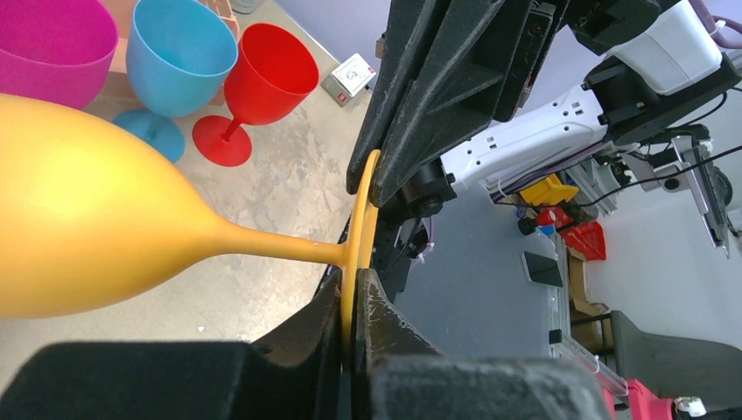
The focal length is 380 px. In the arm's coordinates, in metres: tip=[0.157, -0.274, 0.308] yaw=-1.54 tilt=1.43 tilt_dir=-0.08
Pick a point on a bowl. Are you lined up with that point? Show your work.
Bowl: pixel (80, 236)
Spot straight below the gripper: (178, 376)
Gap right in the picture ≈ -0.089 m
Gap up in the picture ≈ -0.006 m, ignoring height (the point only appears above the landing spot because of the viewpoint)
Picture right, in the arm's axes = (cos(yaw), sin(yaw)) = (cos(-1.54), sin(-1.54)) = (0.031, -1.000)
Picture up, in the arm's axes = (-sin(yaw), cos(yaw)) = (1.000, 0.031)
Move = gap right × picture right + gap up × picture up = -0.089 × (0.031, -1.000) + (-0.006) × (1.000, 0.031) = (-0.009, 0.089) m
Goal = tip + move = (0.157, -0.274) + (-0.009, 0.089) = (0.148, -0.185) m
Distance to move = √((-0.009)² + 0.089²) = 0.089 m
Lined up (within 0.02 m)? 0.089 ≥ 0.02, so no
